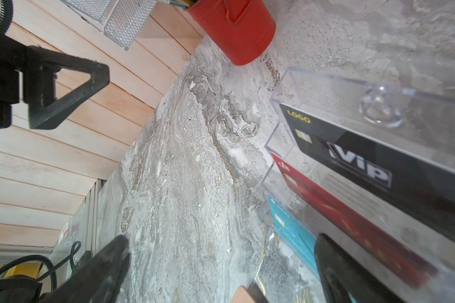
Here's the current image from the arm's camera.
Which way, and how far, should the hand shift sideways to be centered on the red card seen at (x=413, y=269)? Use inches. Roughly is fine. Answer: 5 in to the right.
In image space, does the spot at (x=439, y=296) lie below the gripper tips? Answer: Yes.
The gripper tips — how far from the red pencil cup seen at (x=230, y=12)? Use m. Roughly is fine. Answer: 0.26 m.
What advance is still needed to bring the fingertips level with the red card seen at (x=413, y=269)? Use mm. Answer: 11 mm.
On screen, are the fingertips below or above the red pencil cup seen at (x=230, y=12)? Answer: Below.
